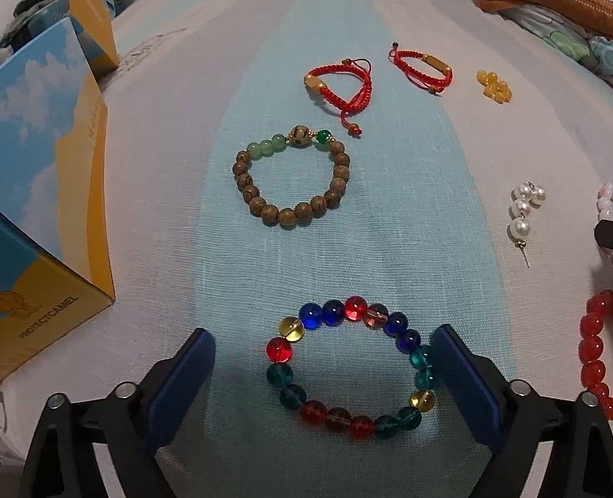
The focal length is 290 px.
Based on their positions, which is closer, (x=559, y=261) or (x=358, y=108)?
(x=559, y=261)

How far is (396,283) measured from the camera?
0.114 meters

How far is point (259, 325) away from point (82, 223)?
10.7cm

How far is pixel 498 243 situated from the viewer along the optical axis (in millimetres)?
117

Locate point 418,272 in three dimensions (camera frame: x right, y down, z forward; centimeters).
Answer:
(4.8, 1.0, 11.5)

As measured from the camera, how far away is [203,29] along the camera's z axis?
0.328 metres

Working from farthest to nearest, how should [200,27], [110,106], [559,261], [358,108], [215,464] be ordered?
1. [200,27]
2. [110,106]
3. [358,108]
4. [559,261]
5. [215,464]

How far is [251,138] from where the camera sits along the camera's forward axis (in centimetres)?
15.7

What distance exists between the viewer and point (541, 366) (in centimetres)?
8.9

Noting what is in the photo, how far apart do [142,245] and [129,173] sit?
64 mm

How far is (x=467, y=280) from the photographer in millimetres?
111

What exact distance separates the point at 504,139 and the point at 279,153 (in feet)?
0.503

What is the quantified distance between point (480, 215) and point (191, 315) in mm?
145

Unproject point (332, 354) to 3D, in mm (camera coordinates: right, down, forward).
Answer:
(10, 40, 103)

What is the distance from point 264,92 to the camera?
7.19 inches

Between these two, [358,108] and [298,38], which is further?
[298,38]

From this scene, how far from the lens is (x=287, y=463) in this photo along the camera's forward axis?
8.4 cm

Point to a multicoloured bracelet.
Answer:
(352, 367)
